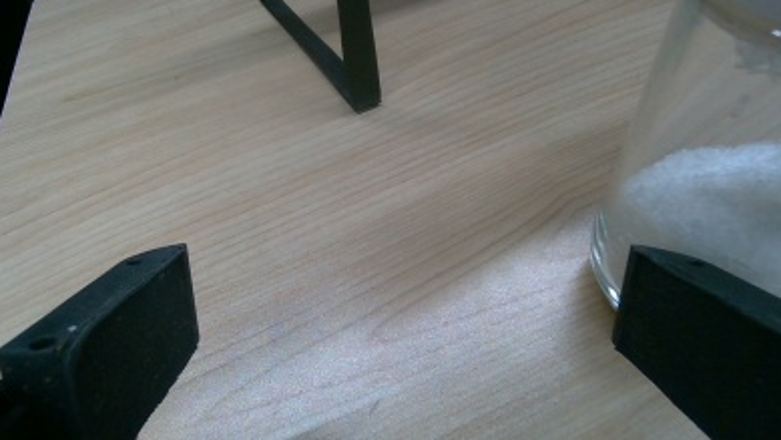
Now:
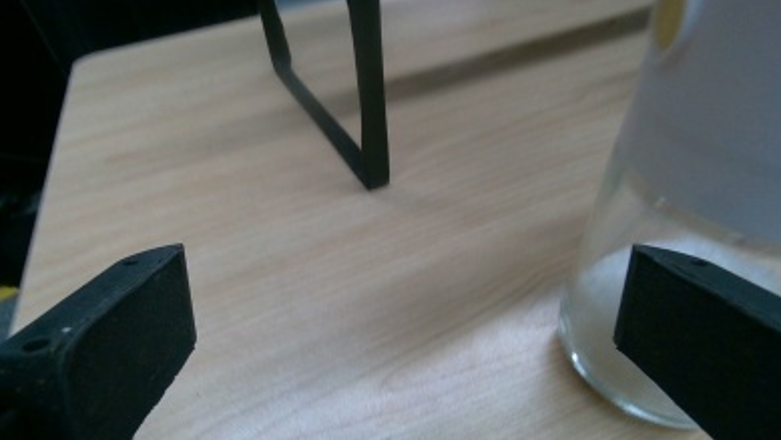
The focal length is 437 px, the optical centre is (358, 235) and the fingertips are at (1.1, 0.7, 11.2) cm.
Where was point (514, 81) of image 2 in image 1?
out of view
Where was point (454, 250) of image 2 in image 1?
[459, 174]
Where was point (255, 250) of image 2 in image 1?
[226, 186]
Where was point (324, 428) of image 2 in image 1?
[301, 391]
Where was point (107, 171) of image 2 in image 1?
[63, 111]
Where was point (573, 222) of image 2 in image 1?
[604, 132]
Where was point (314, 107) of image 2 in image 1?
[294, 25]
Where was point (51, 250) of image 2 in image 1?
out of view
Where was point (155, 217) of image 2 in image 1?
[114, 158]
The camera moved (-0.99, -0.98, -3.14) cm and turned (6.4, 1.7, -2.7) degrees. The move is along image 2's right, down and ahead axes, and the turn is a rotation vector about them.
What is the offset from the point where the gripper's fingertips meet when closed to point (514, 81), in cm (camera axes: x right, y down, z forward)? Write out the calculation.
In image 1: out of view, so can't triangulate
Estimated depth ≈ 31.3 cm
Right of the camera = (x − centre x) × depth / focal length = (514 − 358) × 31.3 / 437 = 11.2 cm
Down from the camera = (y − centre y) × depth / focal length = (81 − 235) × 31.3 / 437 = -11.0 cm
From the fingertips = (right, down, depth) − fingertips = (11.2, -11.0, 31.3) − (1.1, 0.7, 11.2) = (10.1, -11.7, 20.1) cm
Between the fingers? no
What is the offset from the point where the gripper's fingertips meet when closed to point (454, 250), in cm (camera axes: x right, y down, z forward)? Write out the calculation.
In image 1: (459, 174)
Lens distortion: small
Without the rotation = (459, 174) rotated by (-6.4, -1.7, 2.7) degrees = (446, 228)
Parallax in y = 228 − 250 = -22 px
Pixels from centre = 228 − 235 = -7 px
Depth = (focal length × move down − pixels from centre × move ahead) / parallax = (437 × (-0.98) − (-7) × (-3.14)) / (-22) = (-428.26 − 21.98) / (-22) = -450.24 / (-22) = 20.5 cm
Right of the camera = (x − centre x) × depth / focal length = (454 − 358) × 20.5 / 437 = 4.5 cm
Down from the camera = (y − centre y) × depth / focal length = (250 − 235) × 20.5 / 437 = 0.7 cm
From the fingertips = (right, down, depth) − fingertips = (4.5, 0.7, 20.5) − (1.1, 0.7, 11.2) = (3.4, 0.0, 9.3) cm
Between the fingers? no
